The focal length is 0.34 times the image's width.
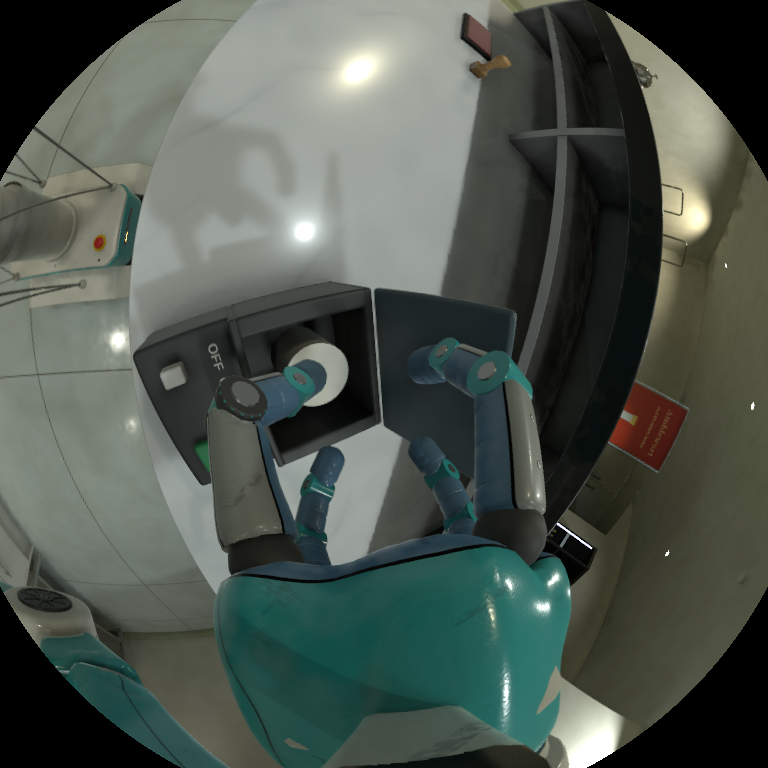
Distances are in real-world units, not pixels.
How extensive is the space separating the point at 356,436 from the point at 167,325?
9.72 inches

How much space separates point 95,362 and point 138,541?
3.536ft

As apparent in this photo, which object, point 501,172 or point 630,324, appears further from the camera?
point 501,172

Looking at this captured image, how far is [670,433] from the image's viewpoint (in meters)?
1.806

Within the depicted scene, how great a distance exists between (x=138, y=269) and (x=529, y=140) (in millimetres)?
521

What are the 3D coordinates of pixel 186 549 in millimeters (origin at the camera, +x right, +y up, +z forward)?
(-1198, -1004, 1038)

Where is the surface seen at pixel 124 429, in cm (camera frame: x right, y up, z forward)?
(-108.0, -18.9, 69.4)

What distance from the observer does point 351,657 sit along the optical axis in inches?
0.72

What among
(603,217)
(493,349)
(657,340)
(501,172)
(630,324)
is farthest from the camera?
(657,340)

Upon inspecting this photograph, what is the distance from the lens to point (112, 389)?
2.044 ft

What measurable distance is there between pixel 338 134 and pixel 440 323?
212 mm

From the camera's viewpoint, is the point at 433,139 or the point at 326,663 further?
the point at 433,139

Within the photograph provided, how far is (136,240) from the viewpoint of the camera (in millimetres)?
114

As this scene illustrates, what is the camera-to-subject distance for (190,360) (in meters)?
0.133

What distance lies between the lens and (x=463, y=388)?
79 millimetres

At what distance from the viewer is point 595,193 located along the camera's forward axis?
0.281m

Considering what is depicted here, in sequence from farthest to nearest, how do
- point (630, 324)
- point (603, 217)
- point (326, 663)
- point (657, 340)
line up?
point (657, 340) → point (603, 217) → point (630, 324) → point (326, 663)

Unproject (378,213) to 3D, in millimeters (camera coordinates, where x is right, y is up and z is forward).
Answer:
(-5, 169, 222)

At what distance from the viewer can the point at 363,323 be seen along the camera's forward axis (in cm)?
18.6

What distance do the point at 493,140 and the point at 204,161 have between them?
1.251 ft

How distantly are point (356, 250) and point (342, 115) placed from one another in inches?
5.82

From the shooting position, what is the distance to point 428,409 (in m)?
0.176
